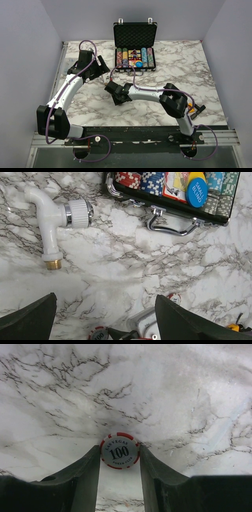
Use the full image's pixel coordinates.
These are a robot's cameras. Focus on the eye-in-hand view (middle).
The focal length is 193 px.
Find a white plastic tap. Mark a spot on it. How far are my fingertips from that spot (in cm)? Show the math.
Where the fingertips would meet: pixel (105, 299), depth: about 14.9 cm
White plastic tap: pixel (56, 216), depth: about 24.4 cm
Ahead = object depth - fingertip depth = 24.4 - 14.9 = 9.5 cm
Right of the fingertips: about -6.7 cm
Down from the fingertips: about -9.4 cm
Distance = sqrt(ahead^2 + right^2 + down^2) = sqrt(9.5^2 + (-6.7)^2 + (-9.4)^2) = 14.9 cm
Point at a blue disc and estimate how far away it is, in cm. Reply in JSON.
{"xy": [196, 192], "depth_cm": 33.8}
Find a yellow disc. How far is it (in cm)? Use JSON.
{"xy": [196, 176], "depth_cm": 33.7}
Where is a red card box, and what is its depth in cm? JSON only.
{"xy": [178, 177], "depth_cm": 32.2}
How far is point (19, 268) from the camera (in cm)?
26.0
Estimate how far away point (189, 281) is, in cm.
44.2
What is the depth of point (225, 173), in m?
0.368
